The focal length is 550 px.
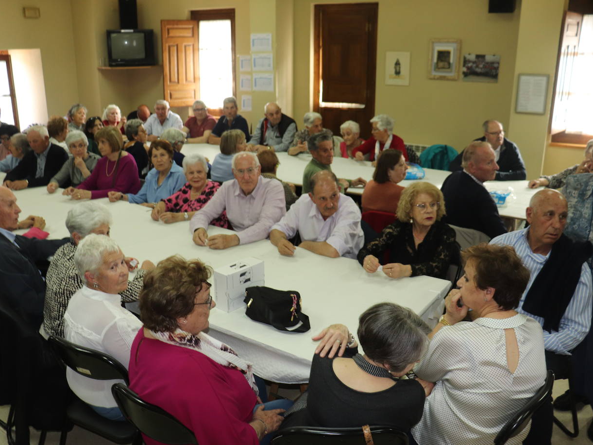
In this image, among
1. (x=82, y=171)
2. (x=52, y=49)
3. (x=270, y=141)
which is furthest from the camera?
(x=52, y=49)

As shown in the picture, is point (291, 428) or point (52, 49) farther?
point (52, 49)

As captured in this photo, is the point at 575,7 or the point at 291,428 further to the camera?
the point at 575,7

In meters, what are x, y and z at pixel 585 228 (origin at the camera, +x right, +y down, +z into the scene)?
(1.54, 0.03, 2.94)

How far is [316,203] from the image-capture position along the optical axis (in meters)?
3.42

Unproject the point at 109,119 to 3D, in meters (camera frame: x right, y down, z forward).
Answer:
(-2.73, -1.50, 7.94)

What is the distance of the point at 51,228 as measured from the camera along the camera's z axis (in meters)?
3.84

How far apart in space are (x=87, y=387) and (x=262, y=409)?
76cm

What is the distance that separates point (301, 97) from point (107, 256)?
7064mm

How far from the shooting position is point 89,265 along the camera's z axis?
2297 millimetres

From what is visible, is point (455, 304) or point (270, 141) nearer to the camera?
point (455, 304)

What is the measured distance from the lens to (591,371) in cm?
291

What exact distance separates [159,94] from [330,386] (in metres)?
9.56

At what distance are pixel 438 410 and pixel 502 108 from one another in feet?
19.7

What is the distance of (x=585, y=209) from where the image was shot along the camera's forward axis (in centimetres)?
296

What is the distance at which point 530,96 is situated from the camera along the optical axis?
6.39 metres

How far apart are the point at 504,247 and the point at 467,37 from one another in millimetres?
5831

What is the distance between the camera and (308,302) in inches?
104

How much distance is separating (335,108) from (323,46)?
97 cm

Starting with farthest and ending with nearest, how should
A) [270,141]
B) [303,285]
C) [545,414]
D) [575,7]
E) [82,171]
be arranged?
[270,141], [575,7], [82,171], [303,285], [545,414]

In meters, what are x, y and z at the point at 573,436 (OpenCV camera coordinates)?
(1.46, 1.13, 2.92)

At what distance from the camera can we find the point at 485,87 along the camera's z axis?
725cm

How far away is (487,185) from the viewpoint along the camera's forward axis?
5.16m
